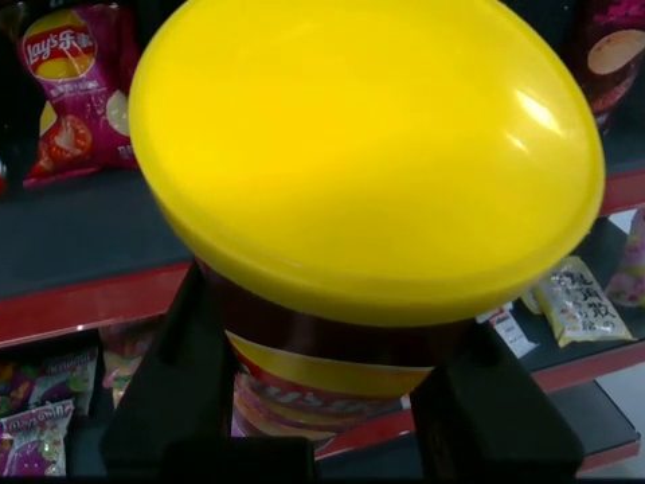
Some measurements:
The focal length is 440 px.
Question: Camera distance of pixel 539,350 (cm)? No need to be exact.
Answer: 79 centimetres

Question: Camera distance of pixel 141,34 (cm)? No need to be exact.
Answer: 50 centimetres

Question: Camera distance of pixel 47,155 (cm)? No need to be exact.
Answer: 43 centimetres

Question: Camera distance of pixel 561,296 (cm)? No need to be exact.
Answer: 85 centimetres

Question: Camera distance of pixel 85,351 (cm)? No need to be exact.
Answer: 75 centimetres

